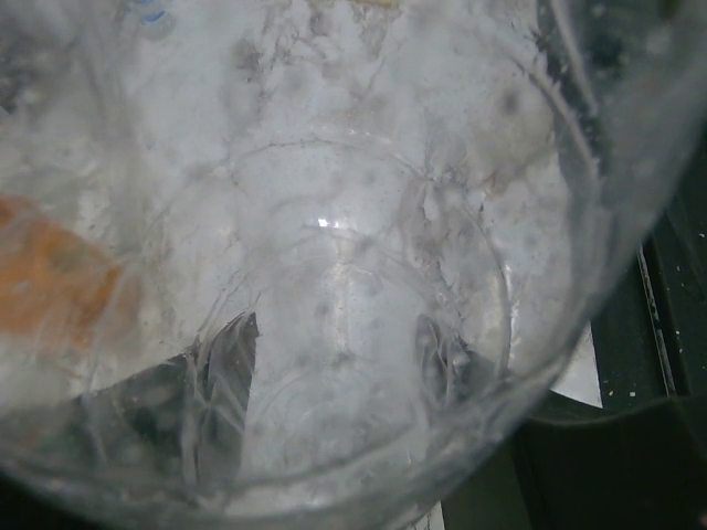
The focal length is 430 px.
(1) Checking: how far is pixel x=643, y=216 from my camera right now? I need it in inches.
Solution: Roughly 9.9 inches.
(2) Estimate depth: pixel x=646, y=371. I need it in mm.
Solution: Roughly 205 millimetres.
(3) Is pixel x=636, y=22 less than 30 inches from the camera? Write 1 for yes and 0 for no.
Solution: 1
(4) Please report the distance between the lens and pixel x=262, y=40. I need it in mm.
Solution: Roughly 315 millimetres.
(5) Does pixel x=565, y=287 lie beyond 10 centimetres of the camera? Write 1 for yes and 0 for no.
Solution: 1
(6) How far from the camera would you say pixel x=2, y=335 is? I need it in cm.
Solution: Roughly 18.3 centimetres.
